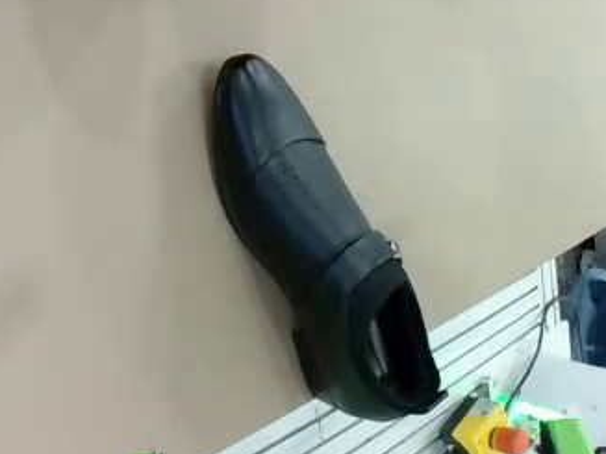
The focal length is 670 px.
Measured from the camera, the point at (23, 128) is 0.359 m away.
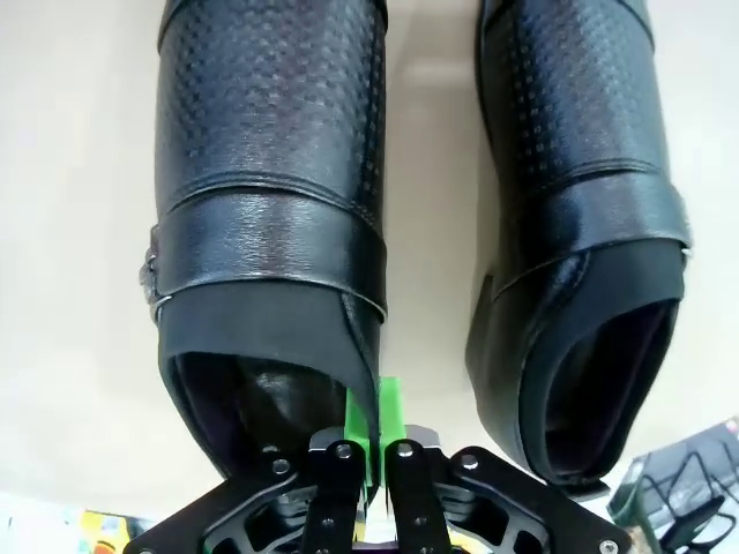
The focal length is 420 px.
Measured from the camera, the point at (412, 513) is 0.080 m away.
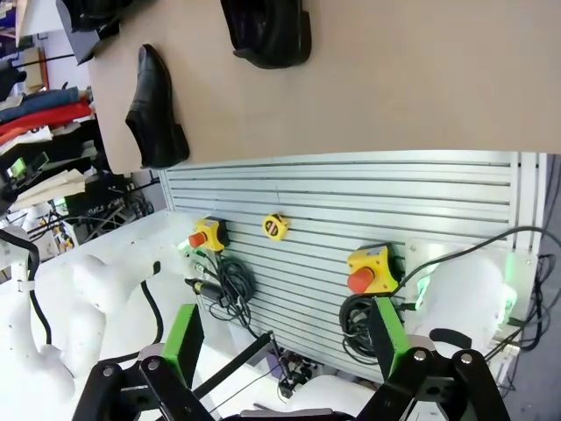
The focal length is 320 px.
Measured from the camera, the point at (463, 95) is 0.288 m away.
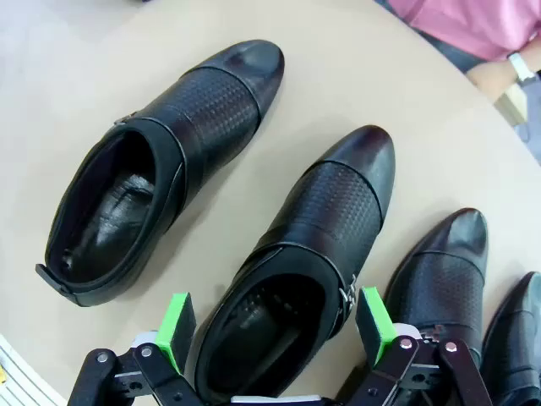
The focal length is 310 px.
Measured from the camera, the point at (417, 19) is 0.327 m away.
